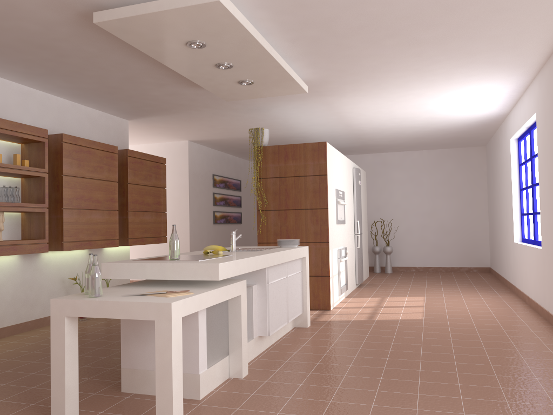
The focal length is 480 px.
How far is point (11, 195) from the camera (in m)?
4.40
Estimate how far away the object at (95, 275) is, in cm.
261.9
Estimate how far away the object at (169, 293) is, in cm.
266.4
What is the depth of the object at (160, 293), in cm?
265.5
